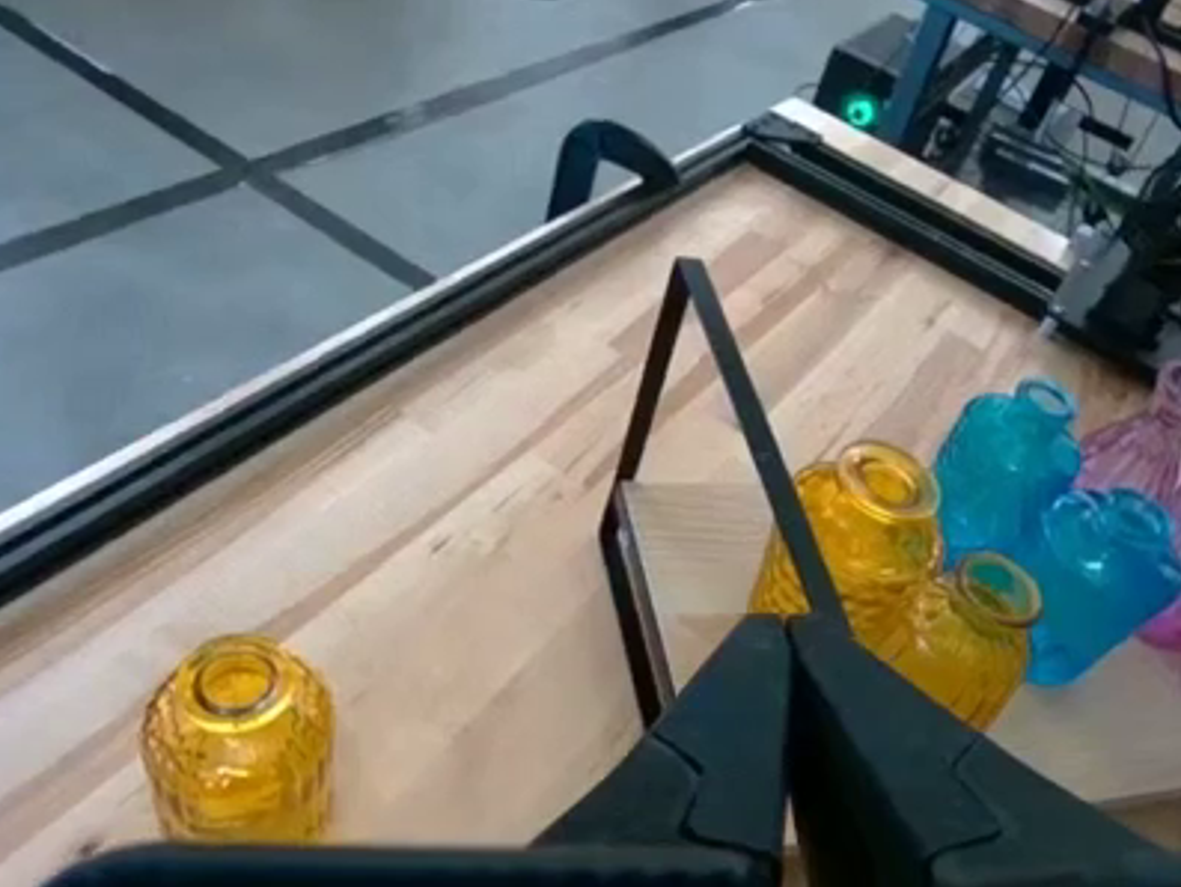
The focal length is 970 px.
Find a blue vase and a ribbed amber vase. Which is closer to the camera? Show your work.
Blue vase: pixel (1099, 558), depth ≈ 42.4 cm
Ribbed amber vase: pixel (953, 650), depth ≈ 35.1 cm
Compare the depths: 35.1 < 42.4
Closer to the camera: ribbed amber vase
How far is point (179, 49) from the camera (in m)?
2.404
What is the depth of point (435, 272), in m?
2.063
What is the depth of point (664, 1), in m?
3.538
